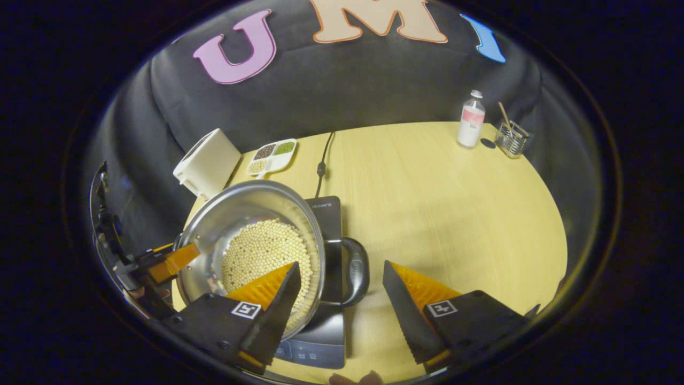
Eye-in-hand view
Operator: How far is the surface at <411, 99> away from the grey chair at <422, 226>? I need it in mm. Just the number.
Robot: not visible
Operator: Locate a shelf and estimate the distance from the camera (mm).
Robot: can't see any shelf
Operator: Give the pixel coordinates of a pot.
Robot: <240, 206>
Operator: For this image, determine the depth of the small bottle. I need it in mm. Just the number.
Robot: 300
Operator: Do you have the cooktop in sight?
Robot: yes
